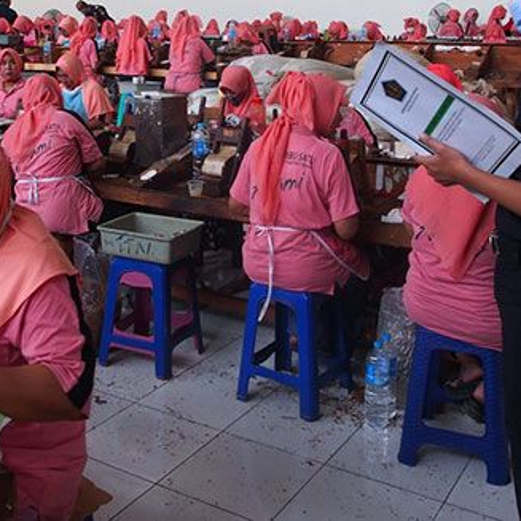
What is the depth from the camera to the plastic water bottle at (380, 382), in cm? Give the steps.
Opposite edges: (380, 335), (380, 430)
True size across the line of sight ≈ 35.2 cm
Size in the image = 430 - 335 = 95 px
Focal length ≈ 850 px
Distance from the camera = focal length · true size / size in the image = 850 · 35.2 / 95 = 314.9 cm
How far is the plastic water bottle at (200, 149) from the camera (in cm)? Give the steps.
Opposite edges: (200, 120), (200, 178)
True size across the line of sight ≈ 29.7 cm
Size in the image = 178 - 120 = 58 px
Distance from the camera = focal length · true size / size in the image = 850 · 29.7 / 58 = 435.3 cm
